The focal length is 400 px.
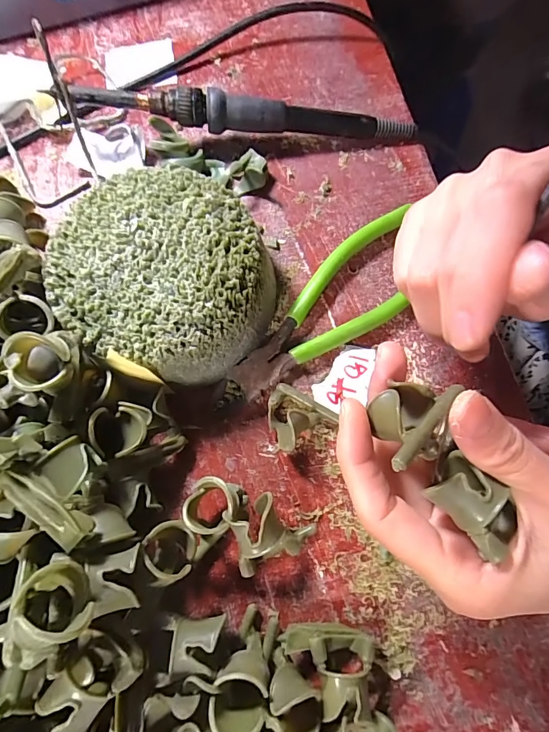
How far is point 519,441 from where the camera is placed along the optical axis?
12.3 cm

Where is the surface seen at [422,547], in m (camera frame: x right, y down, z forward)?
(0.051, 0.062, 0.131)

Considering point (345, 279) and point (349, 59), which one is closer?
point (345, 279)

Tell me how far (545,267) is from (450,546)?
0.309 ft

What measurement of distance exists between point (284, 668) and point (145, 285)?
178mm

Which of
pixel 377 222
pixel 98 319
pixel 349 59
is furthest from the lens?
pixel 349 59

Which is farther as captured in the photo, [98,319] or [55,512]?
[98,319]

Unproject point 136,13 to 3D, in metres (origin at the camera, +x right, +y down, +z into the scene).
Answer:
(-0.096, -0.249, 0.296)

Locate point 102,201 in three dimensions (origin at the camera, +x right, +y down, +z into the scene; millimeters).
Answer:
(-81, -78, 199)

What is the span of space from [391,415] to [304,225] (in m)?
0.149

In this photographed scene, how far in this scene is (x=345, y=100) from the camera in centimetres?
26.9

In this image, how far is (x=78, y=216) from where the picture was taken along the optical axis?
0.651ft

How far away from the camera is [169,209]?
0.646 feet

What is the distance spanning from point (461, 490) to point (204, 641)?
12.1 cm

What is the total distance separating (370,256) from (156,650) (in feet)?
0.733

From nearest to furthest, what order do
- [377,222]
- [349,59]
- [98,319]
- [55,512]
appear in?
[55,512], [98,319], [377,222], [349,59]

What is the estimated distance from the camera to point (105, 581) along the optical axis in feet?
0.489

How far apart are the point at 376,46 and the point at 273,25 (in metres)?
0.073

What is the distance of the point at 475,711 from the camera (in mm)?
170

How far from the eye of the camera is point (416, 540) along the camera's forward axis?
0.435ft

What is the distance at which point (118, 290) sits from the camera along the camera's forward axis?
0.616 feet

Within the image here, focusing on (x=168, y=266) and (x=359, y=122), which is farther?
(x=359, y=122)

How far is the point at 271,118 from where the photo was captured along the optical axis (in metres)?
0.240
